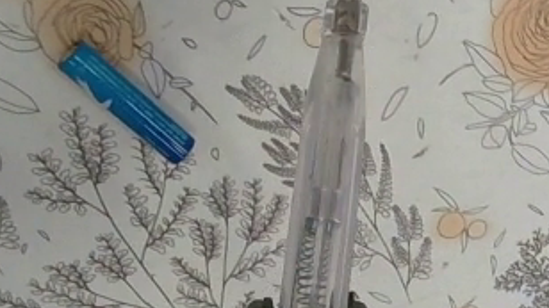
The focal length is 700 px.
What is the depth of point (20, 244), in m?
0.221
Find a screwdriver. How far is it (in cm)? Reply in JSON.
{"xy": [325, 200], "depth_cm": 12.7}
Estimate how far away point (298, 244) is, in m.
0.127
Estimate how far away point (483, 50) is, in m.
0.220
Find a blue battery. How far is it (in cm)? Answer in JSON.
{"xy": [82, 66], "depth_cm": 18.6}
